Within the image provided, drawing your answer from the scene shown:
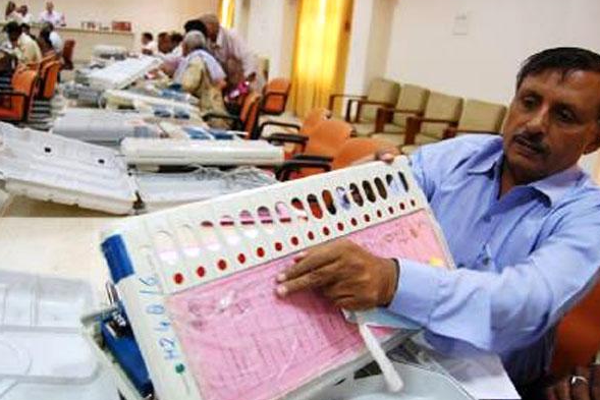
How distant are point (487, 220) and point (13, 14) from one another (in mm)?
12646

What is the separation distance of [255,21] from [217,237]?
11.0 metres

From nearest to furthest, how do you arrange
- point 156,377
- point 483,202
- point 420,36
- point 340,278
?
point 156,377, point 340,278, point 483,202, point 420,36

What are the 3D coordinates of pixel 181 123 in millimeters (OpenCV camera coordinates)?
(-619, -400, 2844)

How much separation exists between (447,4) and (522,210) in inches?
189

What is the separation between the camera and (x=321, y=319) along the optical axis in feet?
2.32

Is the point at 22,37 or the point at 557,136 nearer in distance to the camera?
the point at 557,136

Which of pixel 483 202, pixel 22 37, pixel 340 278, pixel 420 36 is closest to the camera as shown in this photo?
pixel 340 278

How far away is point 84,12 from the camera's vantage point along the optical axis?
529 inches

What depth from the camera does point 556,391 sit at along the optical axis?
0.92 m

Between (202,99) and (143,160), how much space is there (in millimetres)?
2186

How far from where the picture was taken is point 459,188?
1.22m

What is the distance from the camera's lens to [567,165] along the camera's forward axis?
110 cm

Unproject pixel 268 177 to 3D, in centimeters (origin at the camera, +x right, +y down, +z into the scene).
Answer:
(-12, -8, 198)

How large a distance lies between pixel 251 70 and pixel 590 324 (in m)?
4.66

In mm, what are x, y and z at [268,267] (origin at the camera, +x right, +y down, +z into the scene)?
(-40, 85, 684)

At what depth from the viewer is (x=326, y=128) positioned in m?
2.77

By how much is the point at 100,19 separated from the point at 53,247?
539 inches

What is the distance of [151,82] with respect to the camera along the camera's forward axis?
464cm

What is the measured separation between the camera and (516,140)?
1.11 metres

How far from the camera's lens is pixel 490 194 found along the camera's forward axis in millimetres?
1181

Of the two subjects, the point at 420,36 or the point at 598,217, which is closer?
the point at 598,217

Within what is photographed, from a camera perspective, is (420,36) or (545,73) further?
(420,36)
